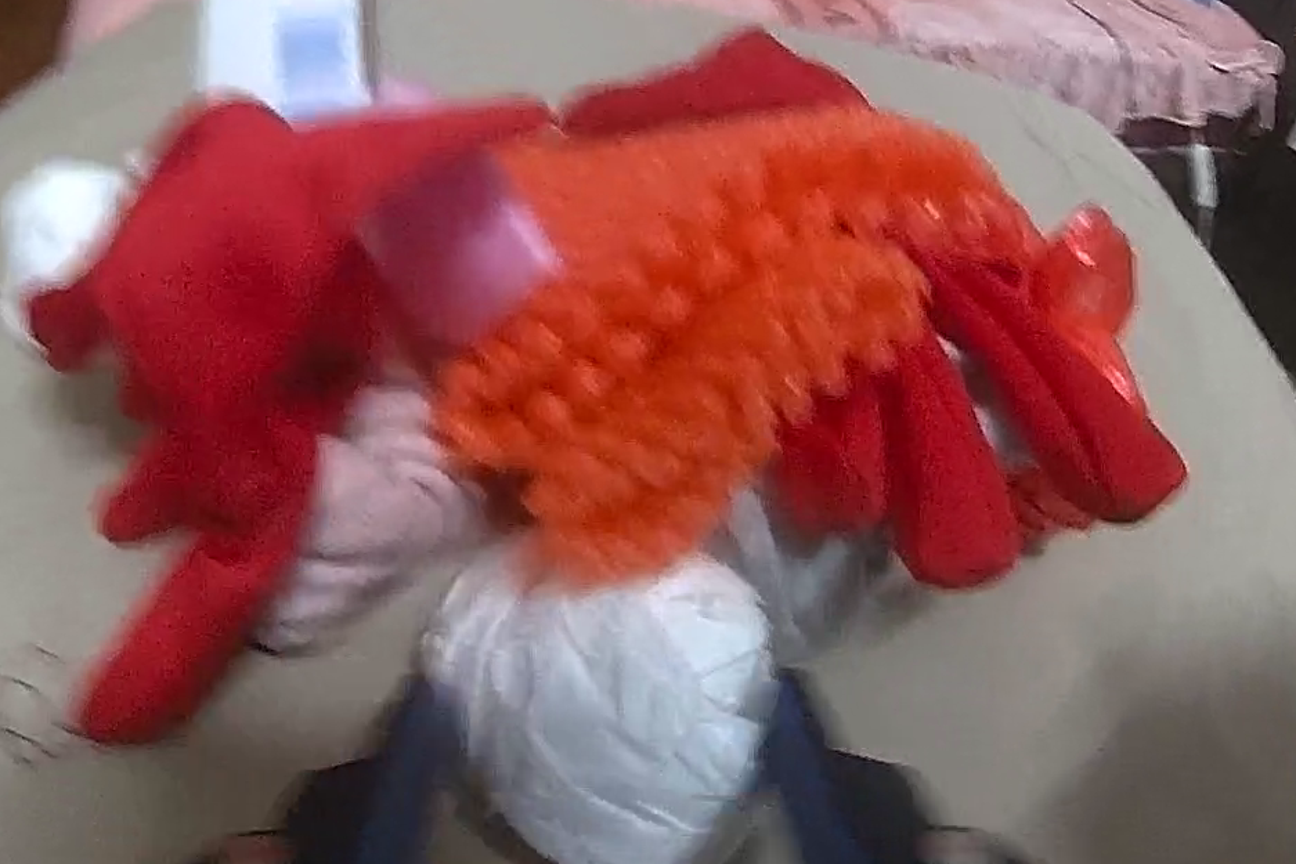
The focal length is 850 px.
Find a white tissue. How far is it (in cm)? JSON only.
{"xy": [614, 714], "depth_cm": 10.5}
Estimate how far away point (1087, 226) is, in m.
0.15
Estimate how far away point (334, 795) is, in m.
0.09
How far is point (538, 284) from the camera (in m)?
0.12
